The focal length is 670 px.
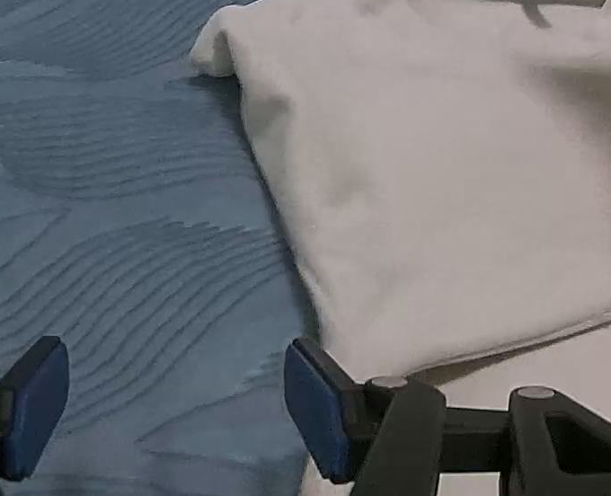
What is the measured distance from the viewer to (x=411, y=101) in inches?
13.10

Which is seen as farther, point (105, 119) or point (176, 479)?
point (105, 119)

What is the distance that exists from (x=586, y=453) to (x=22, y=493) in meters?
0.169

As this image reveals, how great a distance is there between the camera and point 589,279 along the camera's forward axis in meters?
0.277

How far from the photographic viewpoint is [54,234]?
264 millimetres

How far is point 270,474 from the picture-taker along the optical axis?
0.210 meters

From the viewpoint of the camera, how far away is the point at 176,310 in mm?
249

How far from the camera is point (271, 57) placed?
322mm

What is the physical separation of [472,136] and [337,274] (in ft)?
0.390

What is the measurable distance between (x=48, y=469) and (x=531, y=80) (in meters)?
0.318

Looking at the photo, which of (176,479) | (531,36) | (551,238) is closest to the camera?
(176,479)

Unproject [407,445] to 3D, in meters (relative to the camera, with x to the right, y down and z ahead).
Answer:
(0.015, 0.027, 0.091)

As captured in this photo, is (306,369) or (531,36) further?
(531,36)

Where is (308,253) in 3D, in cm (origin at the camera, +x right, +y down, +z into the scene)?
(0.1, 0.2, 25.7)

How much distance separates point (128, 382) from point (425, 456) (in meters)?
0.157

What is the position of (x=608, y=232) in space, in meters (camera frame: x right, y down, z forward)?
(0.145, -0.005, 0.298)

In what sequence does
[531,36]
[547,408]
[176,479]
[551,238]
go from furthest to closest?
[531,36] > [551,238] > [176,479] > [547,408]

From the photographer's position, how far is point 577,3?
440 mm

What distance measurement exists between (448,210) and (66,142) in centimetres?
17.8

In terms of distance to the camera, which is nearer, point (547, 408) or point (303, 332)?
point (547, 408)

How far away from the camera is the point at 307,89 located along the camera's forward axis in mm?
314

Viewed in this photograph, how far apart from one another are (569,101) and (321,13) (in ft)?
0.500

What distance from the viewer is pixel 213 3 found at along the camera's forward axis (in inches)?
15.91
